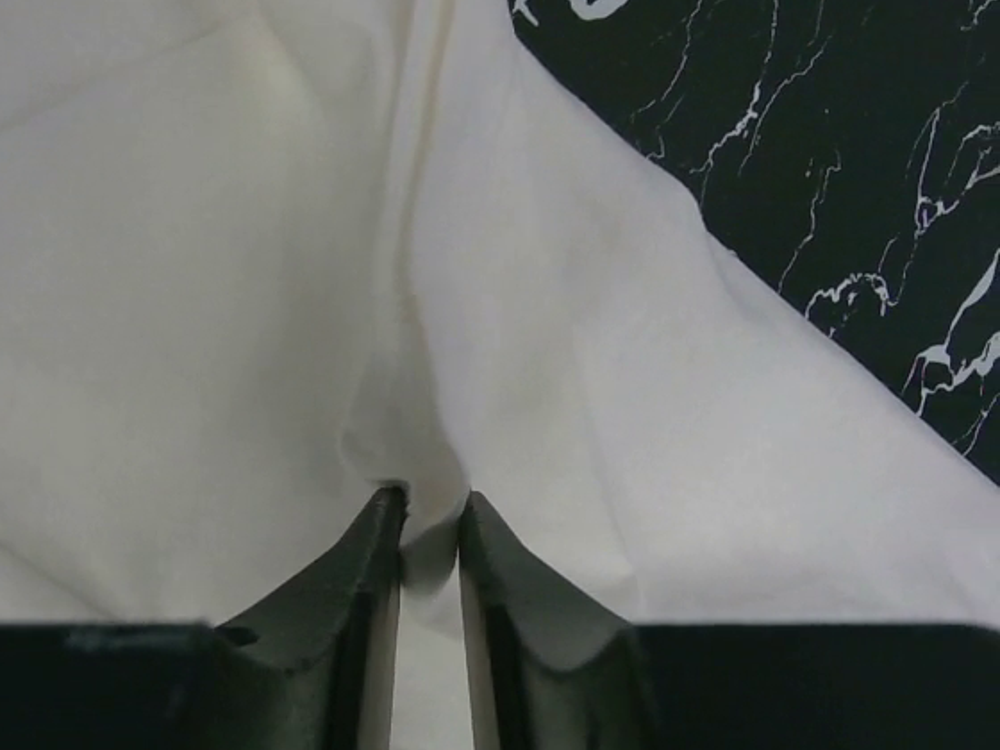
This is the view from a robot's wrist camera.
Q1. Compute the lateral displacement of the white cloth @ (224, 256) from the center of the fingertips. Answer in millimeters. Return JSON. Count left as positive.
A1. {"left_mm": 39}

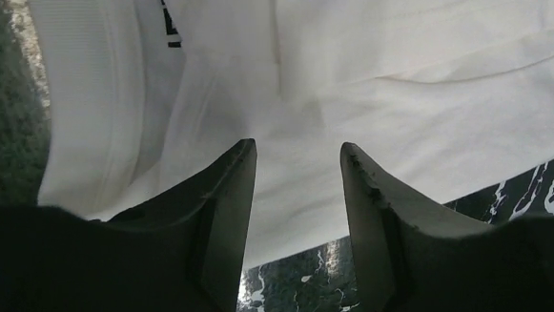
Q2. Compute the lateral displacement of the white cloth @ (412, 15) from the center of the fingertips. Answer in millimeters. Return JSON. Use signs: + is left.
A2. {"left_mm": -47}

